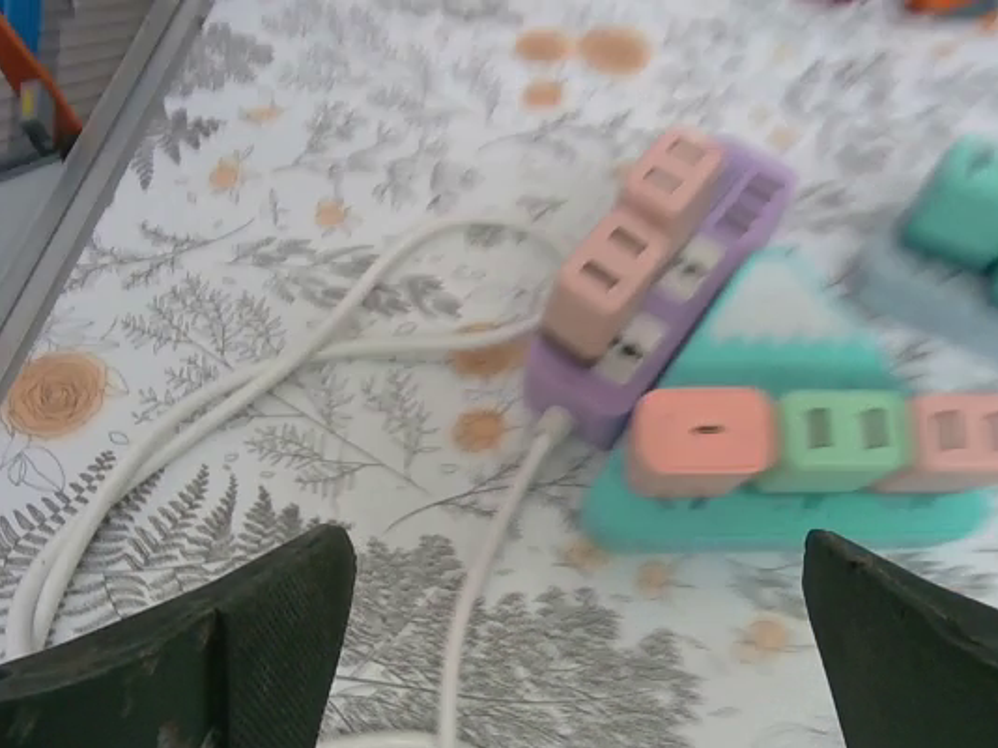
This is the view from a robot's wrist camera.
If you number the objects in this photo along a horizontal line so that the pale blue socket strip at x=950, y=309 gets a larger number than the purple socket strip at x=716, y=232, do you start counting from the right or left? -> Left.
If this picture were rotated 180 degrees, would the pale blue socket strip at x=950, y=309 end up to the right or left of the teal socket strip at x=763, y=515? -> Left.
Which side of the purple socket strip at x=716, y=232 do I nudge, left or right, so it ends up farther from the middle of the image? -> Left.
